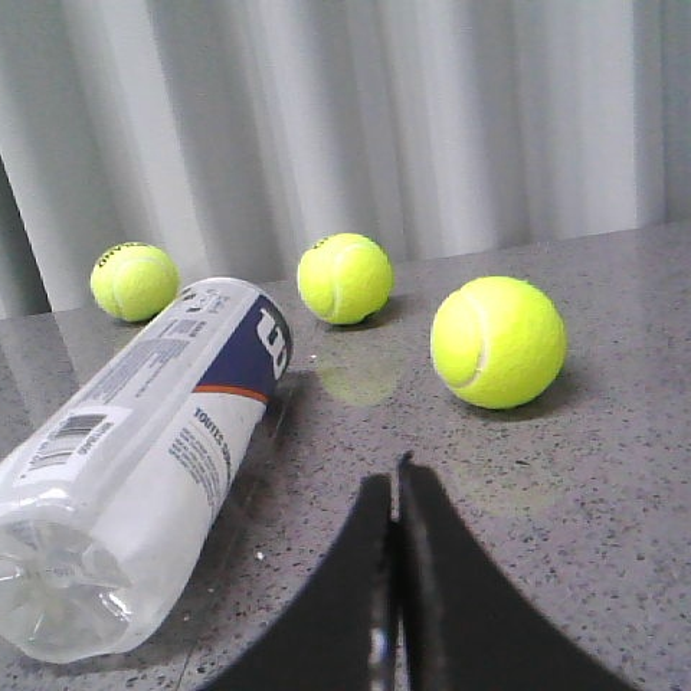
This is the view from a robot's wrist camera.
### Would the tennis ball seen at (498, 341) go between two walls 30 millimeters apart?
No.

### What depth does the camera see the tennis ball seen at (498, 341) at? A rough figure will do.
331 millimeters.

